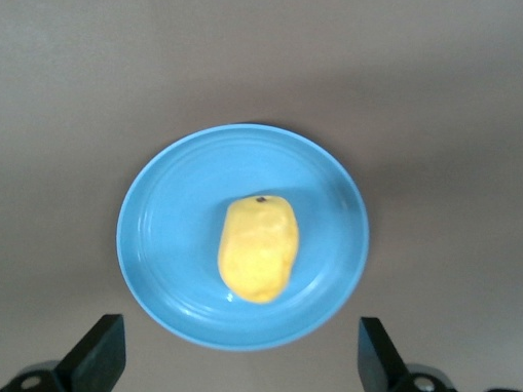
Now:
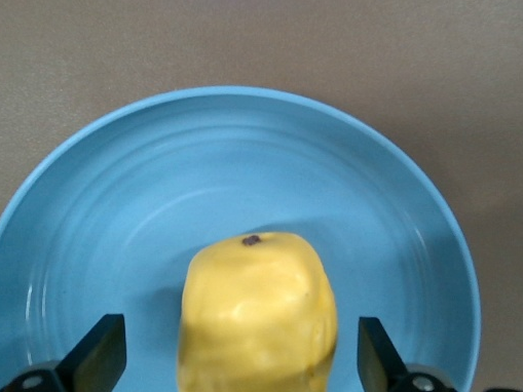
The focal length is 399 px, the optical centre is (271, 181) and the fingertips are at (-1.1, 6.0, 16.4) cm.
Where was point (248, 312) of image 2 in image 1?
[258, 233]
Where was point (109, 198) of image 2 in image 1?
[182, 170]
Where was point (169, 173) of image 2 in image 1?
[215, 160]
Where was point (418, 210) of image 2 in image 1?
[343, 187]
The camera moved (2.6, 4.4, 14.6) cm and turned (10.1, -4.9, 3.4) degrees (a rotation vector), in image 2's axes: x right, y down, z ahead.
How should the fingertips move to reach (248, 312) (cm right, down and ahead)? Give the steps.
Same point in image 1: (258, 233)
Lens distortion: small
Without the rotation = (258, 233) rotated by (-10.1, 4.9, -3.4) degrees = (298, 307)
Parallax in x = 298 - 248 = 50 px
Pixels from centre = 298 - 271 = 27 px
Depth = (focal length × move right - pixels from centre × move ahead) / parallax = (399 × 2.6 - 27 × 14.6) / 50 = (1037.4 - 394.2) / 50 = 643.2 / 50 = 12.9 cm
Right of the camera = (x - centre x) × depth / focal length = (248 - 271) × 12.9 / 399 = -0.7 cm
Down from the camera = (y - centre y) × depth / focal length = (312 - 181) × 12.9 / 399 = 4.2 cm
Offset = (right, down, depth) - fingertips = (-0.7, 4.2, 12.9) - (-1.1, 6.0, 16.4) = (0.4, -1.8, -3.5) cm
Is that point where the fingertips would close? no
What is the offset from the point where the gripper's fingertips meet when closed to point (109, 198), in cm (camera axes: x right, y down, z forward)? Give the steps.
Same point in image 1: (182, 170)
Lens distortion: small
Without the rotation = (182, 170) rotated by (-10.1, 4.9, -3.4) degrees = (218, 245)
Parallax in x = 218 - 109 = 109 px
Pixels from centre = 218 - 271 = -53 px
Depth = (focal length × move right - pixels from centre × move ahead) / parallax = (399 × 2.6 - (-53) × 14.6) / 109 = (1037.4 - (-773.8)) / 109 = 1811.2 / 109 = 16.6 cm
Right of the camera = (x - centre x) × depth / focal length = (109 - 271) × 16.6 / 399 = -6.7 cm
Down from the camera = (y - centre y) × depth / focal length = (198 - 181) × 16.6 / 399 = 0.7 cm
Offset = (right, down, depth) - fingertips = (-6.7, 0.7, 16.6) - (-1.1, 6.0, 16.4) = (-5.6, -5.3, 0.2) cm
Is that point where the fingertips would close? no
